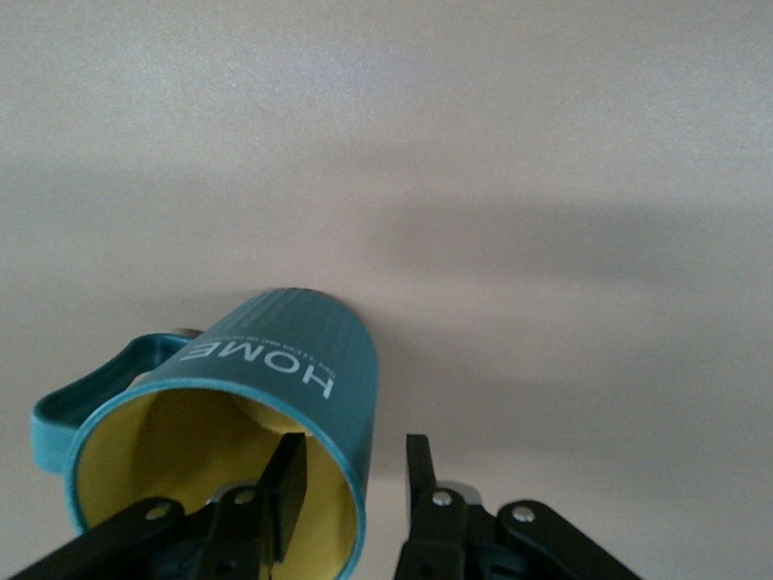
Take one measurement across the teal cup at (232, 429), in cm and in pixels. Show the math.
Actual size ≈ 10.2 cm
Endpoints: (33, 412), (371, 441)
Size in the image = √((371 − 33)² + (441 − 412)²) = 339 px
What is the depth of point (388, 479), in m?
0.24
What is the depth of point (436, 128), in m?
0.19
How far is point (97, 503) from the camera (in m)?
0.14
